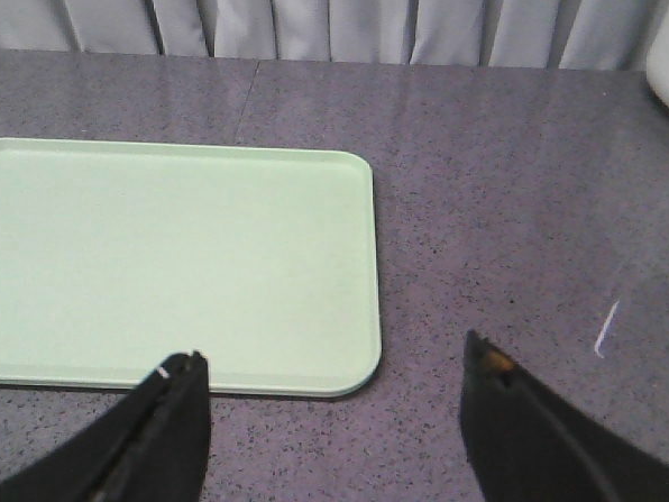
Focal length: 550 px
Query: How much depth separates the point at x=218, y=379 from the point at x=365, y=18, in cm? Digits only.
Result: 32.8
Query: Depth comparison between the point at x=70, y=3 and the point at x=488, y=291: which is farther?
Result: point at x=70, y=3
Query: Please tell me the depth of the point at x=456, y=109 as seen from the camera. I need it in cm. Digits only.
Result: 61.2
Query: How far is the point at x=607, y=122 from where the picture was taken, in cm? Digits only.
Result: 59.7
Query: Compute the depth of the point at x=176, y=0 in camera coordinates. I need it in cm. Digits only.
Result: 66.0
